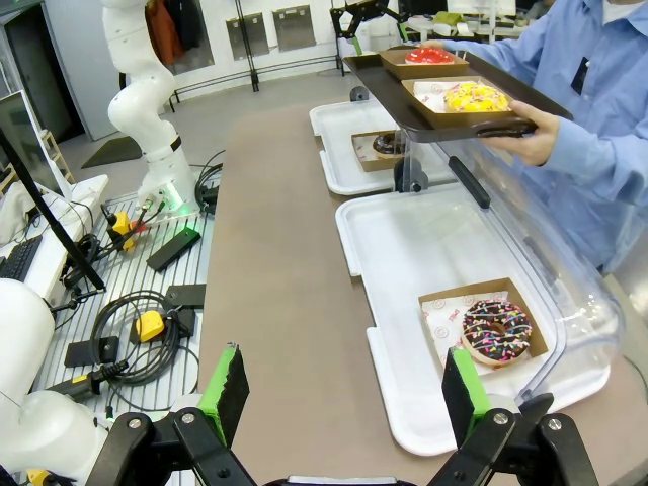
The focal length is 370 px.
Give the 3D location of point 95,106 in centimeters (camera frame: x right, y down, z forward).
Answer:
(-274.9, -173.7, 356.4)

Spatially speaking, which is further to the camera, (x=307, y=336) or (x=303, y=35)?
(x=303, y=35)

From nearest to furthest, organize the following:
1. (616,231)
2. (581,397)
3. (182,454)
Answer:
(182,454) < (581,397) < (616,231)

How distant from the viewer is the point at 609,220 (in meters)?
0.50

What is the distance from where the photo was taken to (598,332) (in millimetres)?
272

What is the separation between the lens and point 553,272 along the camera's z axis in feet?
0.99

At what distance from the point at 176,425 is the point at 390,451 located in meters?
0.36

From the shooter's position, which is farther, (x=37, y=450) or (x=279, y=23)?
(x=279, y=23)

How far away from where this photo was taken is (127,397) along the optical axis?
60.4 centimetres

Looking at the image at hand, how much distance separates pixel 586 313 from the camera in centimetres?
27.3

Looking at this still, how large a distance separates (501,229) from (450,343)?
17.6 cm

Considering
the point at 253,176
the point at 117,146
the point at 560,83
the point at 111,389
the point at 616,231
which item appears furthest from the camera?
the point at 117,146

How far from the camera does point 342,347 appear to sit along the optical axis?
48.5 centimetres

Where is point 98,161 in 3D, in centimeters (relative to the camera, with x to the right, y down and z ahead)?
(-233.9, -93.2, 322.3)

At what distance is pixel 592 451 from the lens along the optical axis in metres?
0.31

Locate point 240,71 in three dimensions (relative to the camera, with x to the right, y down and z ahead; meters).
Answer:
(-0.985, -2.104, 3.862)

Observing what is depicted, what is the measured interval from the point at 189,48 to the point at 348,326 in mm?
4176

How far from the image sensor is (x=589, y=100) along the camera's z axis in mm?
477

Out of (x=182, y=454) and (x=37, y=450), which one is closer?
(x=182, y=454)

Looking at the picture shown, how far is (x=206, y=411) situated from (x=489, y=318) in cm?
41.6

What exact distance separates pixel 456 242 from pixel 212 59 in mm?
4092

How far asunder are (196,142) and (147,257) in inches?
93.87

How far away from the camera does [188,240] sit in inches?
35.65
